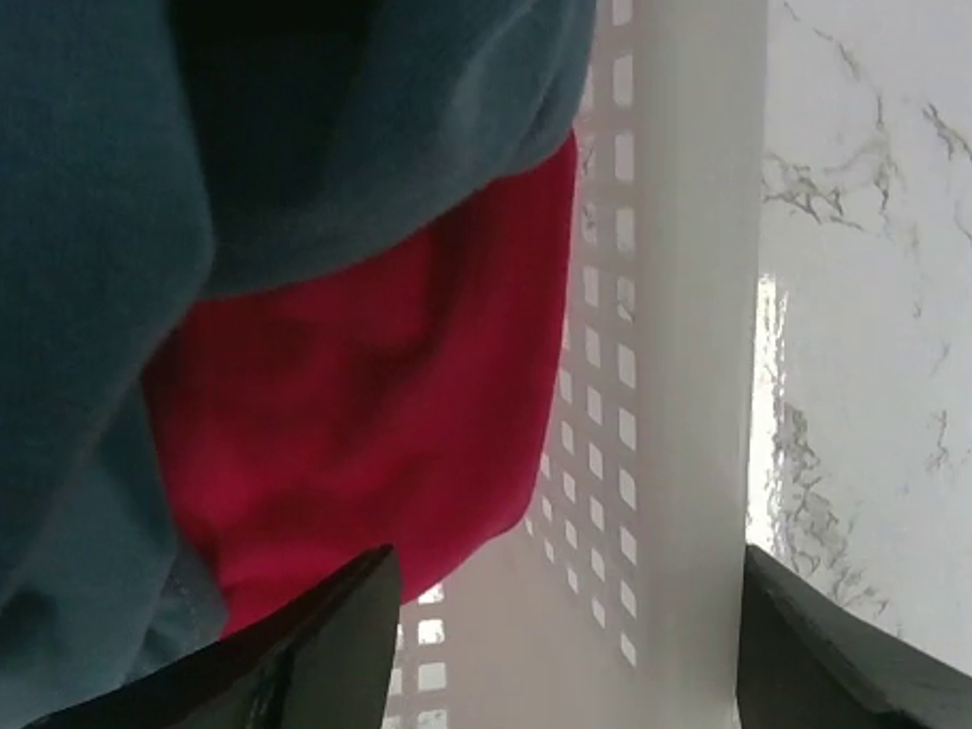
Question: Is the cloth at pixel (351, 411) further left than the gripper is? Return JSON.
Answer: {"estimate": true}

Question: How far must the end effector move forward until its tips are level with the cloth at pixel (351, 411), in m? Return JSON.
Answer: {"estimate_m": 0.030}

